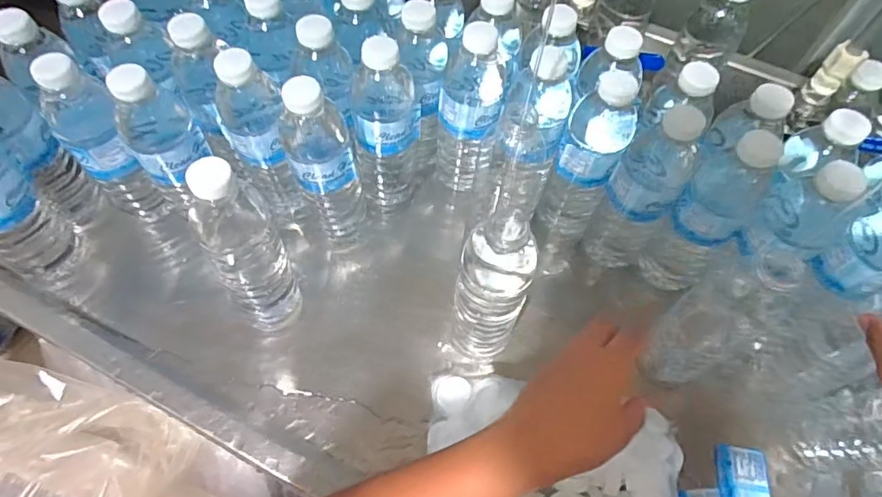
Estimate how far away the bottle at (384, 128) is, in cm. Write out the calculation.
Edges: (376, 34), (394, 214)
Actual size ~ 18.4 cm
Size in pixels = sqrt((394 - 376)**2 + (214 - 34)**2) = 181 px
Focal length ~ 530 px
Distance = focal length * actual size / size in pixels = 530 * 18.4 / 181 = 53.9 cm
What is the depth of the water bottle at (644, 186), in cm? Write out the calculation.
Edges: (692, 105), (595, 266)
Actual size ~ 18.0 cm
Size in pixels = sqrt((692 - 595)**2 + (266 - 105)**2) = 188 px
Distance = focal length * actual size / size in pixels = 530 * 18.0 / 188 = 50.7 cm
